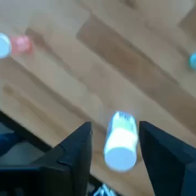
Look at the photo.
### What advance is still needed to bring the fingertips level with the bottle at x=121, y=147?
The bottle at x=121, y=147: 3.1 inches.

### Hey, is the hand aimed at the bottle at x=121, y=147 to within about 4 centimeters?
No.

